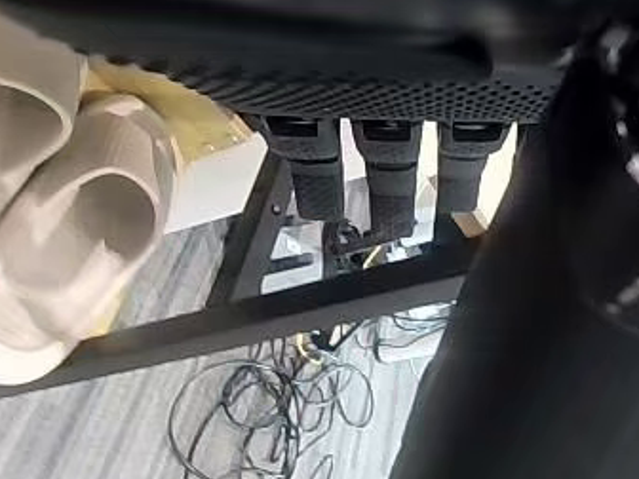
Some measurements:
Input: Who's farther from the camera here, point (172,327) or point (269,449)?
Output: point (269,449)
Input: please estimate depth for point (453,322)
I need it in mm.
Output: around 65mm
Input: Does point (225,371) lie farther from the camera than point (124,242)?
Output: yep
